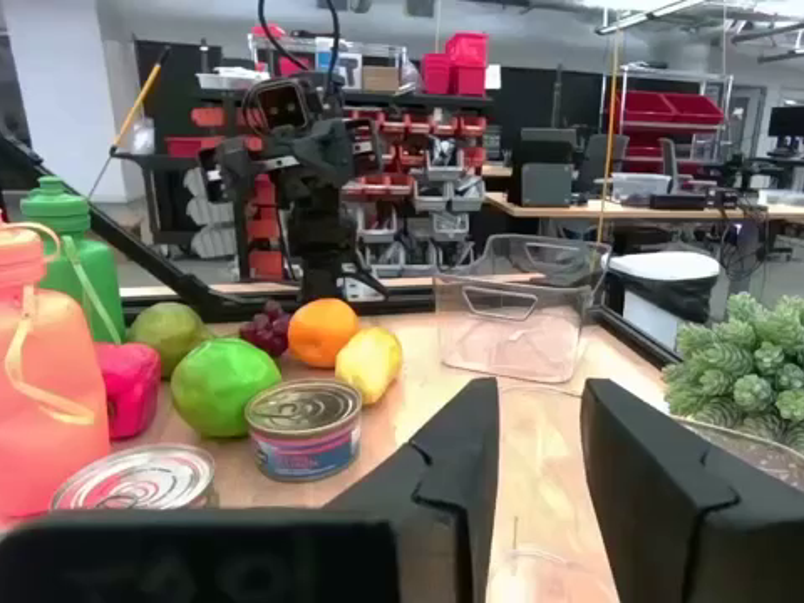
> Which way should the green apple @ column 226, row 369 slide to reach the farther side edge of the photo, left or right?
Right.
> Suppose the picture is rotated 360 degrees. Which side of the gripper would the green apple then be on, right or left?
Left.
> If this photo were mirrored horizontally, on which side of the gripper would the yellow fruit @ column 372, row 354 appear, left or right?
Right.
